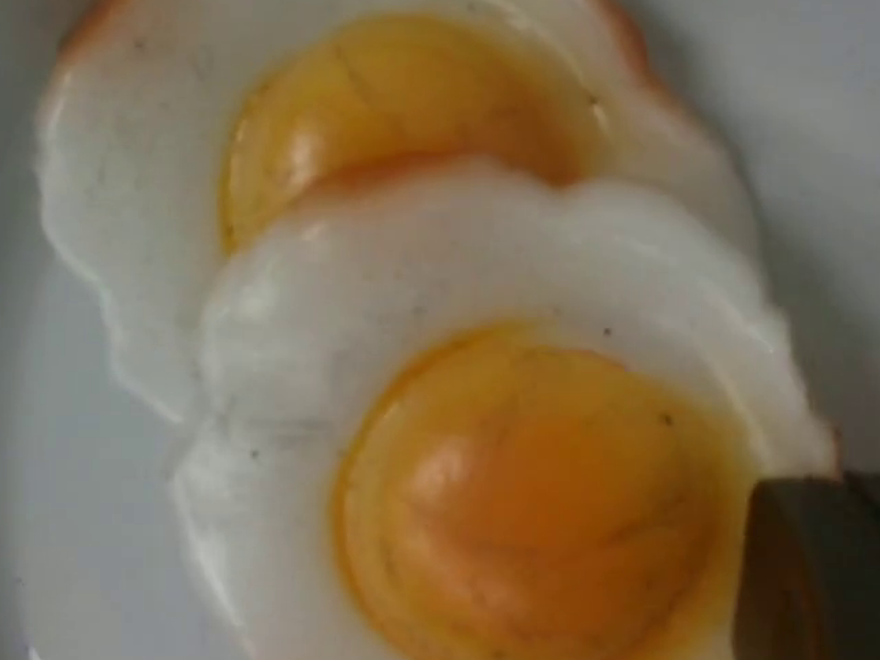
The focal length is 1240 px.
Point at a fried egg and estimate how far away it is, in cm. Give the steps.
Location: (510, 406)
Endpoints: (185, 452), (835, 452)
Apparent span = 835 − 185 = 650 px
True span ≈ 6.9 cm
Distance from the camera = focal length × true span / apparent span = 1240 × 6.9 / 650 = 13.2 cm
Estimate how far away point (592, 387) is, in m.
0.126
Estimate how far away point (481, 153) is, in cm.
13.3
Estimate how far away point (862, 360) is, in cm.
13.7
